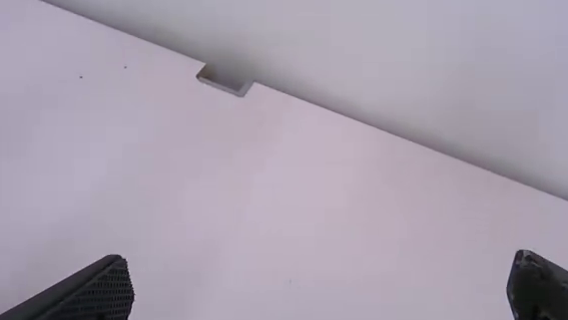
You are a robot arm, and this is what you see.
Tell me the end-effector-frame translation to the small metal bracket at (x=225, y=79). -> 4.6 inches to the left, 3.4 inches down and 16.0 inches forward
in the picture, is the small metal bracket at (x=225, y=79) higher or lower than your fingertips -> Higher
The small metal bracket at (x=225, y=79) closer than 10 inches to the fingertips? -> No
